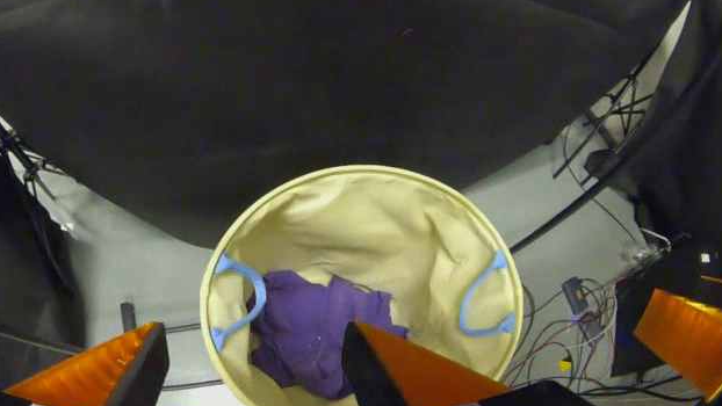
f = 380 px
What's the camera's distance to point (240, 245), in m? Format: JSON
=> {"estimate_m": 0.427}
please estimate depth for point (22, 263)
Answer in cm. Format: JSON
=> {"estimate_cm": 43.9}
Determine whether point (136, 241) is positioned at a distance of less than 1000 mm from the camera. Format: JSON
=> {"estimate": true}
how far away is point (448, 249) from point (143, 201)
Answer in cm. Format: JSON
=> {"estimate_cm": 57.1}
